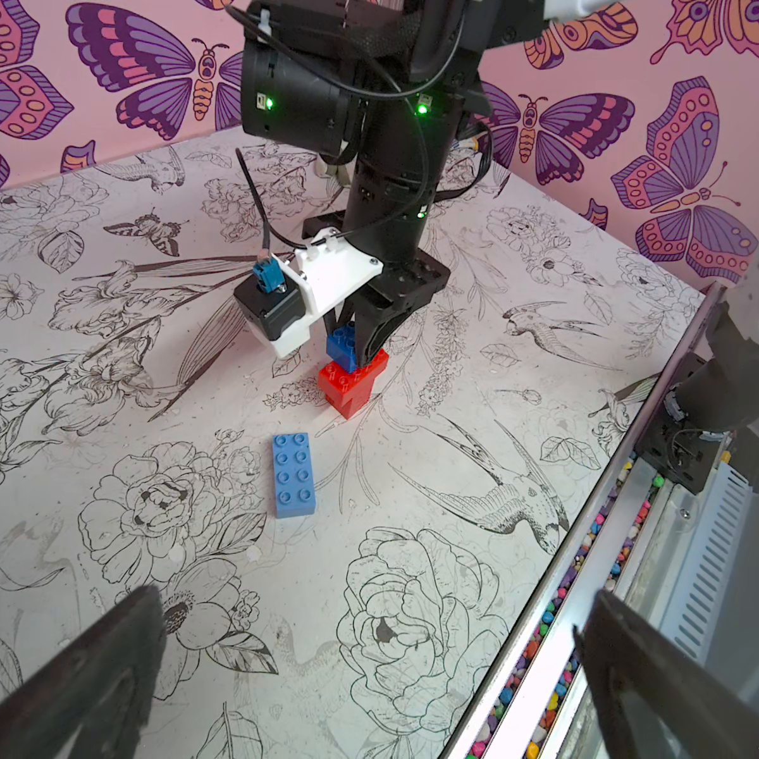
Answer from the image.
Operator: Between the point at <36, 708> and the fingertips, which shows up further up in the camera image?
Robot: The fingertips
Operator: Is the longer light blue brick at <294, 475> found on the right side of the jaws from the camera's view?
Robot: No
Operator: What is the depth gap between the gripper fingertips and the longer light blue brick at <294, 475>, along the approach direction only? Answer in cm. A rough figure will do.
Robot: 22
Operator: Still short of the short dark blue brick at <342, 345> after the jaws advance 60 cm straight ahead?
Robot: No
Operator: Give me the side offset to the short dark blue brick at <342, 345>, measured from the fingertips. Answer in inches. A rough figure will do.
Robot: 1 to the left
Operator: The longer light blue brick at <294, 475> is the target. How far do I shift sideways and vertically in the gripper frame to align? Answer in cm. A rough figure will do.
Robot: 7 to the left and 15 down
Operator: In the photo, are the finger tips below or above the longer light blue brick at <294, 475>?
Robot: Below
